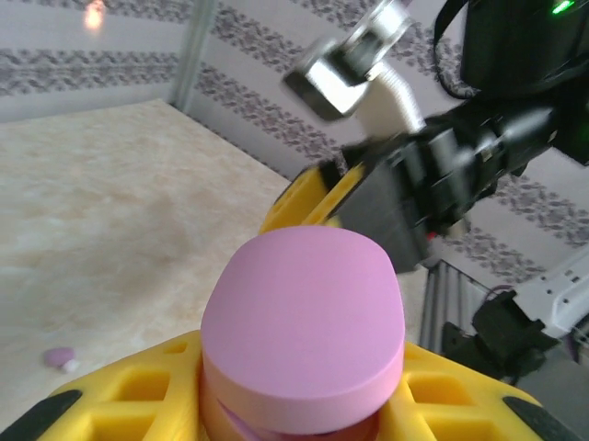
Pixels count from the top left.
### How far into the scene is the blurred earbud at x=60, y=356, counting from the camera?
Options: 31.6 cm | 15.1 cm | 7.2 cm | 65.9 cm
31.6 cm

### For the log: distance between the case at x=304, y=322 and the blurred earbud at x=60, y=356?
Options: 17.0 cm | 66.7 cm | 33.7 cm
33.7 cm

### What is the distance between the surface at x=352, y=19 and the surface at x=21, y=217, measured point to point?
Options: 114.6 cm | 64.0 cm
64.0 cm

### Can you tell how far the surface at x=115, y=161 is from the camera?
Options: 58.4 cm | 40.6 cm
58.4 cm

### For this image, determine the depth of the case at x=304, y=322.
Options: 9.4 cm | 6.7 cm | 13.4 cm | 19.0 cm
6.7 cm

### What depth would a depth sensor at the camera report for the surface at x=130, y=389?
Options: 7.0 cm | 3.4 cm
7.0 cm

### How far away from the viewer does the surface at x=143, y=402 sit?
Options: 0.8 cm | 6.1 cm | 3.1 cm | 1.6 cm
6.1 cm

